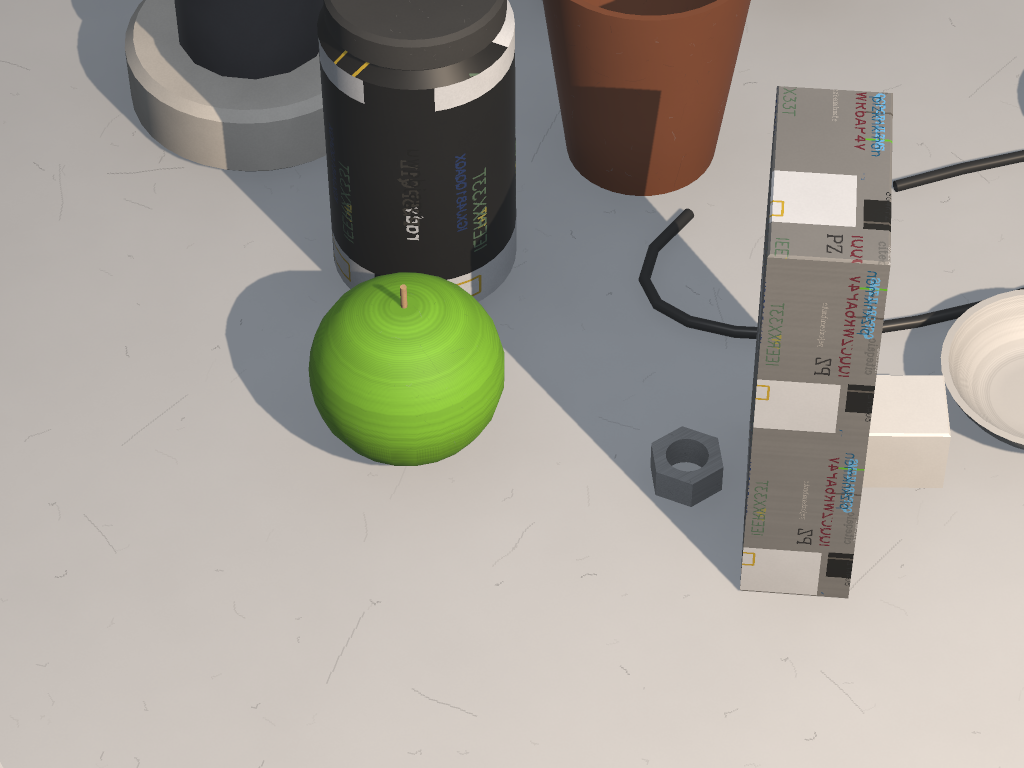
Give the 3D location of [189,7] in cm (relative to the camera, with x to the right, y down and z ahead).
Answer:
(-13.4, -15.6, 120.6)

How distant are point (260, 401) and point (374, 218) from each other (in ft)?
0.280

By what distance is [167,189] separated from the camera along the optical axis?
4.029 feet

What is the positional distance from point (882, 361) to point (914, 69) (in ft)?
0.582

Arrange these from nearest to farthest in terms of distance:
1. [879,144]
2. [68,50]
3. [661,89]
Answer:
1. [879,144]
2. [661,89]
3. [68,50]

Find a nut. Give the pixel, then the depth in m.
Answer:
(690,452), 1.119 m

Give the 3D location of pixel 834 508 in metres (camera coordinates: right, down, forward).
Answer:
(0.115, 0.044, 1.040)

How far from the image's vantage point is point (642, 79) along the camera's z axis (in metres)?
1.163

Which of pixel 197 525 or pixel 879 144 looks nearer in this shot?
pixel 879 144

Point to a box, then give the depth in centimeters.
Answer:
(817, 338), 97.7 centimeters

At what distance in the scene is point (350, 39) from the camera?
107.8 cm

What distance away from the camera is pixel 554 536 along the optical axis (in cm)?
109.9

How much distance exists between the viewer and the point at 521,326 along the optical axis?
117.3 centimetres

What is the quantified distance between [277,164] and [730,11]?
0.208 meters

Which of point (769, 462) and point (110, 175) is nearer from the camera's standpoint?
point (769, 462)

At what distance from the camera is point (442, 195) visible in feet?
3.681

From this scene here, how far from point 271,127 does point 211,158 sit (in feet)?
0.108

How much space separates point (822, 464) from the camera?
3.357 ft

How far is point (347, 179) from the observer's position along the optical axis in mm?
1131
